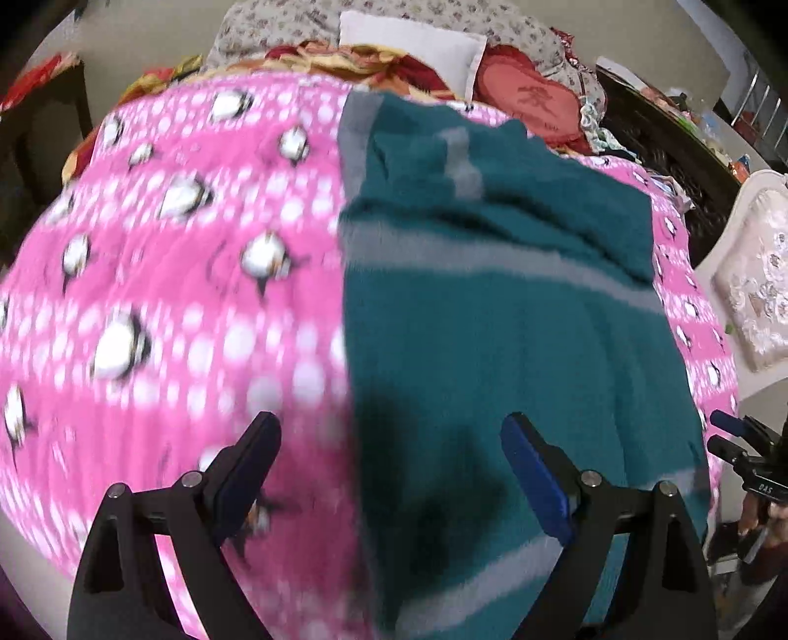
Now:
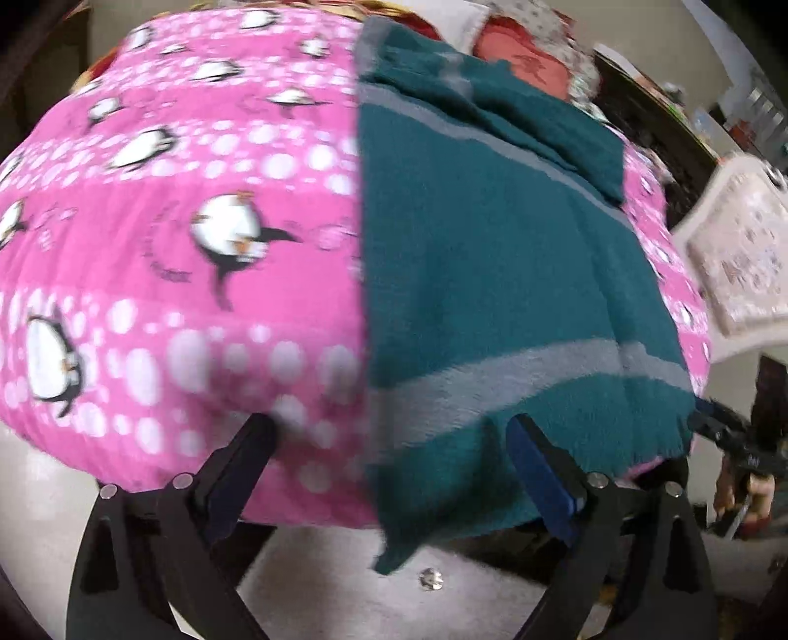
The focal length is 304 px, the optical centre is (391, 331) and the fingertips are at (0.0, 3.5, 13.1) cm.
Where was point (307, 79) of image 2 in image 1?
[284, 208]
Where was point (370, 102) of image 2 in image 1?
[355, 261]
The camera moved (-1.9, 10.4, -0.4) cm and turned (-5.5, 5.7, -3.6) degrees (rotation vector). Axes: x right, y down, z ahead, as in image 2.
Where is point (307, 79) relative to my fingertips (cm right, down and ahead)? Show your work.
In image 1: (284, 208)
Lens distortion: too large to triangulate
Estimated depth ≈ 18.7 cm
Right of the camera ≈ -7.2 cm
Down from the camera ≈ -21.7 cm
Offset = (right, down, depth) - fingertips = (-7.2, -21.7, 18.7) - (0.0, 3.5, 13.1) = (-7.2, -25.2, 5.6) cm
Between the fingers? no
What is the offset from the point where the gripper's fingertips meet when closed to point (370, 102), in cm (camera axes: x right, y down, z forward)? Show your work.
In image 1: (355, 261)
Lens distortion: too large to triangulate
Estimated depth ≈ 17.0 cm
Right of the camera ≈ -1.5 cm
Down from the camera ≈ -16.3 cm
Offset = (right, down, depth) - fingertips = (-1.5, -16.3, 17.0) - (0.0, 3.5, 13.1) = (-1.5, -19.8, 3.9) cm
Between the fingers? no
